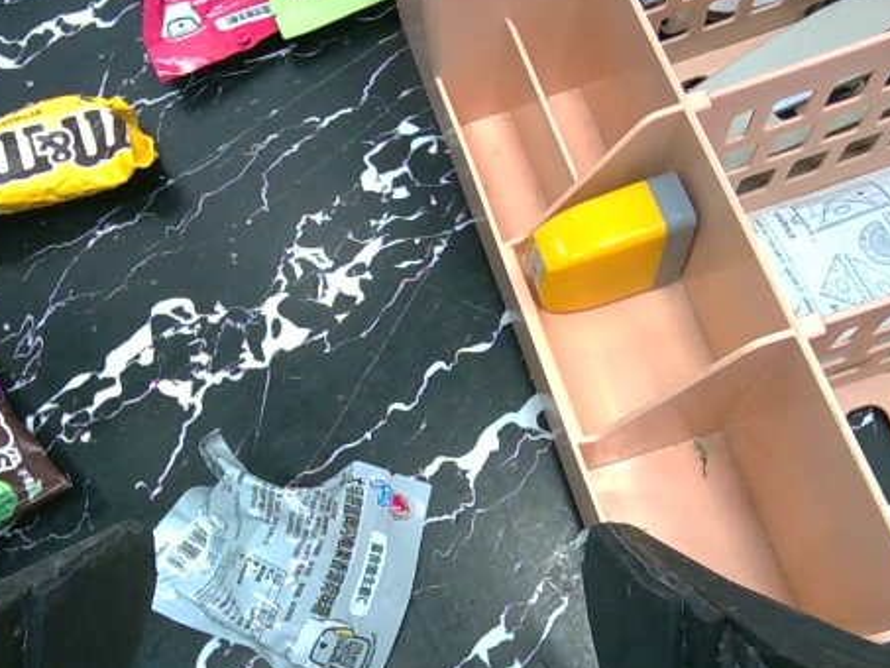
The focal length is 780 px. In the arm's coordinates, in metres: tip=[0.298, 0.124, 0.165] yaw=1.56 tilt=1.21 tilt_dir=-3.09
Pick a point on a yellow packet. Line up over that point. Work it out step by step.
Yellow packet: at (71, 146)
Spot straight below the gripper: (443, 619)
Gap right in the image ≈ -0.163 m
Gap up in the image ≈ 0.211 m
Image right, in the arm's axes = (cos(yaw), sin(yaw)) = (cos(1.56), sin(1.56)) = (0.011, 1.000)
Image up, in the arm's axes = (-sin(yaw), cos(yaw)) = (-1.000, 0.011)
Move = gap right * image right + gap up * image up = -0.163 * (0.011, 1.000) + 0.211 * (-1.000, 0.011) = (-0.213, -0.161) m
Goal = tip + move = (0.298, 0.124) + (-0.213, -0.161) = (0.085, -0.037) m
Distance to move = sqrt((-0.213)^2 + (-0.161)^2) = 0.267 m
Lined up already (within 0.02 m)? 0.267 >= 0.02, so no
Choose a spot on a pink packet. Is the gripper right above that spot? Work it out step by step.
Pink packet: at (203, 14)
Spot straight below the gripper: (443, 619)
Gap right in the image ≈ -0.109 m
Gap up in the image ≈ 0.287 m
Image right, in the arm's axes = (cos(yaw), sin(yaw)) = (cos(1.56), sin(1.56)) = (0.011, 1.000)
Image up, in the arm's axes = (-sin(yaw), cos(yaw)) = (-1.000, 0.011)
Move = gap right * image right + gap up * image up = -0.109 * (0.011, 1.000) + 0.287 * (-1.000, 0.011) = (-0.288, -0.106) m
Goal = tip + move = (0.298, 0.124) + (-0.288, -0.106) = (0.010, 0.018) m
Distance to move = sqrt((-0.288)^2 + (-0.106)^2) = 0.307 m
Lined up (within 0.02 m)? 0.307 >= 0.02, so no
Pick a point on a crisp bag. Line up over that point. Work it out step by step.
Crisp bag: at (299, 574)
Spot straight below the gripper: (443, 619)
Gap right in the image ≈ -0.048 m
Gap up in the image ≈ 0.013 m
Image right, in the arm's axes = (cos(yaw), sin(yaw)) = (cos(1.56), sin(1.56)) = (0.011, 1.000)
Image up, in the arm's axes = (-sin(yaw), cos(yaw)) = (-1.000, 0.011)
Move = gap right * image right + gap up * image up = -0.048 * (0.011, 1.000) + 0.013 * (-1.000, 0.011) = (-0.014, -0.048) m
Goal = tip + move = (0.298, 0.124) + (-0.014, -0.048) = (0.284, 0.076) m
Distance to move = sqrt((-0.014)^2 + (-0.048)^2) = 0.050 m
Lined up already (within 0.02 m)? 0.050 >= 0.02, so no
